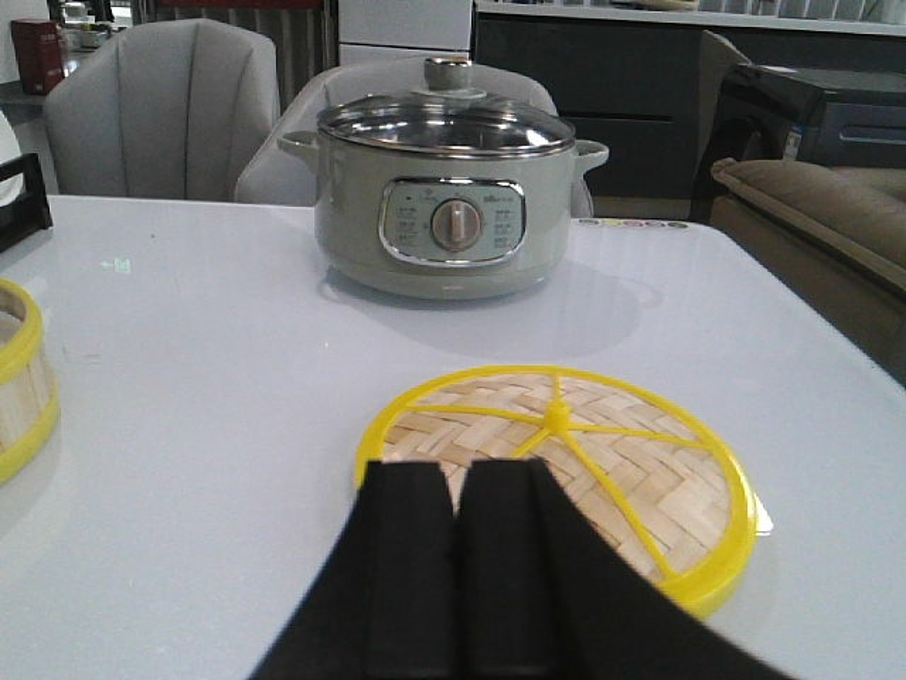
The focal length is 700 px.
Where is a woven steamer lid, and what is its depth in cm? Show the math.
Pixel: (658, 485)
Edges: (401, 396), (755, 536)
Apparent size = √((755 - 401)² + (536 - 396)²) = 381 px
True size ≈ 21.6 cm
Depth = focal length × true size / apparent size = 700 × 21.6 / 381 = 39.7 cm
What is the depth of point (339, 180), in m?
0.590
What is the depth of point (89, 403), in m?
0.460
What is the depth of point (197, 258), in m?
0.700
